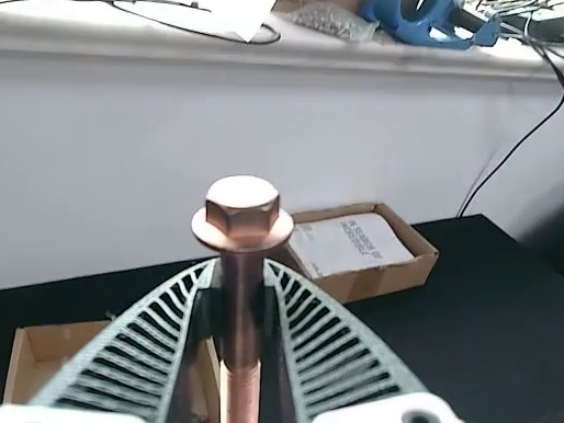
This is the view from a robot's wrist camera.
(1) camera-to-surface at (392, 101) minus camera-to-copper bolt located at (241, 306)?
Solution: 50.7 cm.
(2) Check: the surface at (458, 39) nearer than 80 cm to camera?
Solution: Yes.
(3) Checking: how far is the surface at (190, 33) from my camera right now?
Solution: 42.1 cm.
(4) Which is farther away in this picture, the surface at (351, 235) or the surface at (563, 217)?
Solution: The surface at (563, 217).
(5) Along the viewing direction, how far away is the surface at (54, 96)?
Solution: 42.3 cm.
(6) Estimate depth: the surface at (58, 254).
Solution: 51.6 cm.
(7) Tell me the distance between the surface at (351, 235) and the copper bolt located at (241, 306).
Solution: 54.1 cm.
